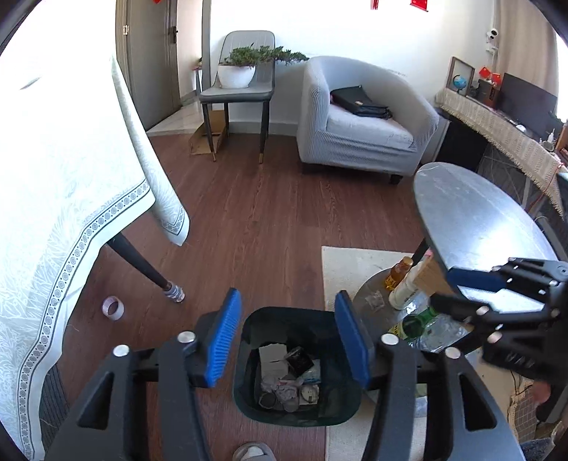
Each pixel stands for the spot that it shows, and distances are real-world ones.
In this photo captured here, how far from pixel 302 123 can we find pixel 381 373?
1.163 metres

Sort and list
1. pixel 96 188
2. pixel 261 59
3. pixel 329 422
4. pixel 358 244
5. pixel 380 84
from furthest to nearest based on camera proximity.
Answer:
pixel 380 84
pixel 261 59
pixel 358 244
pixel 329 422
pixel 96 188

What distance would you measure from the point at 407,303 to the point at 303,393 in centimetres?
37.7

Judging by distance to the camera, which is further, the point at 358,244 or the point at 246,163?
the point at 246,163

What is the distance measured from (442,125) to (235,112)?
60.61 inches

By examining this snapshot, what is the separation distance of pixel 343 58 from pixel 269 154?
0.843 meters

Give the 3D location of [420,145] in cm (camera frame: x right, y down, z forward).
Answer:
(72.2, -45.8, 98.7)

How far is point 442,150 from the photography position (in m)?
1.285

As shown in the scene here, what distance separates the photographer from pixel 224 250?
0.847 meters

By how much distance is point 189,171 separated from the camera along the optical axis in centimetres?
122.5

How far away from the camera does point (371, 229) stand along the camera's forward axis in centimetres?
97.7

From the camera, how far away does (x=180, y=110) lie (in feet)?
7.062

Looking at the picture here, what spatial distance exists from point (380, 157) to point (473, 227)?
3.002ft

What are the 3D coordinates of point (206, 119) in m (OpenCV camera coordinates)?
(-0.445, -0.640, 1.145)

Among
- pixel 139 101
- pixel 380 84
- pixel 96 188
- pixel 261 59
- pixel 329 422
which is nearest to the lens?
pixel 96 188

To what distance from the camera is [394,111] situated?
3.585ft

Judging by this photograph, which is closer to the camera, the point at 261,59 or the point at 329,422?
the point at 329,422

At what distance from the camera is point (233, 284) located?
0.743 m

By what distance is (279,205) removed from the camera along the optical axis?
104.4 cm

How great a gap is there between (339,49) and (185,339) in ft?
5.550

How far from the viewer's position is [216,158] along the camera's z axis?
1335 millimetres

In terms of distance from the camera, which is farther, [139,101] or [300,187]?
[139,101]

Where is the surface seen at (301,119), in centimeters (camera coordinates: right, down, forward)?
(9.3, -58.6, 108.8)
